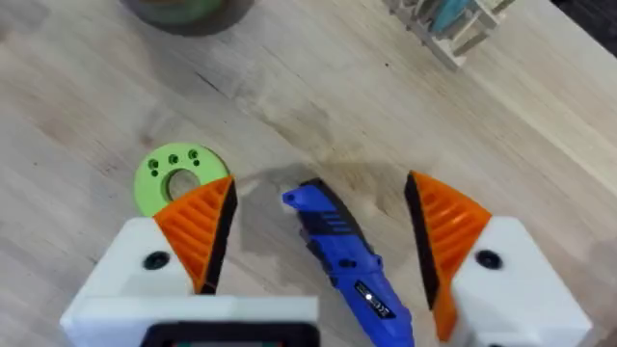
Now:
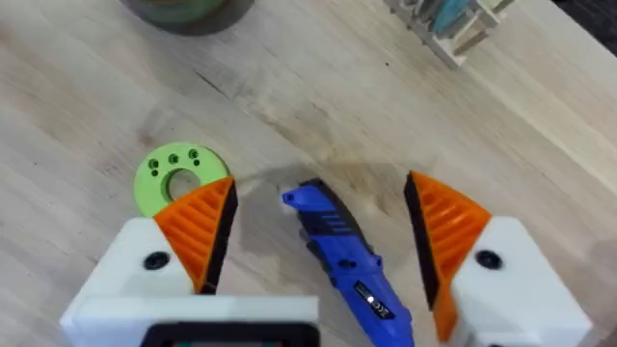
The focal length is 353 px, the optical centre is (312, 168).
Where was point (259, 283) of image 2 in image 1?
[259, 283]
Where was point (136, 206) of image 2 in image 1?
[136, 206]
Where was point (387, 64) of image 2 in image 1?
[386, 64]
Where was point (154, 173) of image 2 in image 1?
[154, 174]
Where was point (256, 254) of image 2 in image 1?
[256, 255]
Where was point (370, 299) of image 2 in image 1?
[371, 298]
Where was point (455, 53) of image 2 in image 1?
[455, 54]
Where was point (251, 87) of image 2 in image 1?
[250, 87]
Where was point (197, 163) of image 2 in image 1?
[196, 163]
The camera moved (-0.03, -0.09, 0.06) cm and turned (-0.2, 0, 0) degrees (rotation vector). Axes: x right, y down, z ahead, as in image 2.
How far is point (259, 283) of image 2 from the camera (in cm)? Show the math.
Match in image 1: (259, 283)
Lens distortion: small
Without the rotation = (259, 283) rotated by (0.2, 0, 0) degrees = (259, 282)
Parallax in y = 282 - 283 = -1 px, too small to triangulate
Depth ≈ 36.9 cm
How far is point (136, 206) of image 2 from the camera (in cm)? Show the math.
Match in image 1: (136, 206)
Lens distortion: small
Without the rotation = (136, 206) rotated by (0.2, 0, 0) degrees = (136, 205)
Parallax in y = 205 - 206 = -1 px, too small to triangulate
Depth ≈ 35.7 cm
